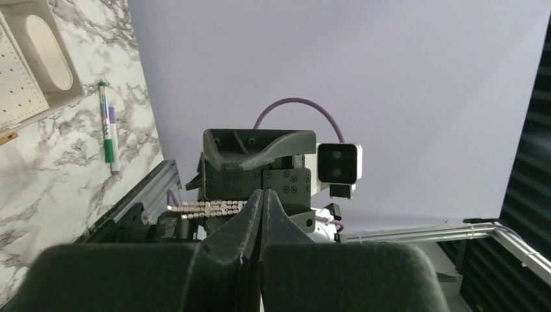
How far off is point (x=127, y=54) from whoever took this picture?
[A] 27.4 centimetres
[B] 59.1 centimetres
[B] 59.1 centimetres
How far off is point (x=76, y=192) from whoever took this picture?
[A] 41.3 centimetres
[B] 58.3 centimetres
[A] 41.3 centimetres
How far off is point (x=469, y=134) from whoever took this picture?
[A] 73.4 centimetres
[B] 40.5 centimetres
[A] 73.4 centimetres
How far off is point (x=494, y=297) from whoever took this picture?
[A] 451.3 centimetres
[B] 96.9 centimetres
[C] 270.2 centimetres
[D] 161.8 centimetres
[C] 270.2 centimetres
